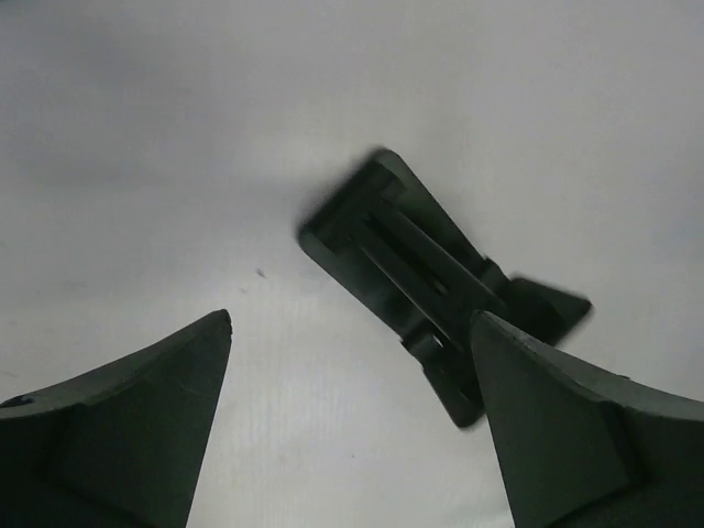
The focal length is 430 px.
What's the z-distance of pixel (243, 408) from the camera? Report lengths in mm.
Maybe 261 mm.

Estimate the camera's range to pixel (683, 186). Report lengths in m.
Approximately 0.307 m.

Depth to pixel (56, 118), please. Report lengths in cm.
17.5 cm or so.

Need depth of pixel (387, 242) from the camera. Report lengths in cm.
20.1 cm or so.

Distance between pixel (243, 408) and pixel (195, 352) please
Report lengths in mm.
Roughly 158 mm in a straight line.

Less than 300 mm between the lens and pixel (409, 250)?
Yep

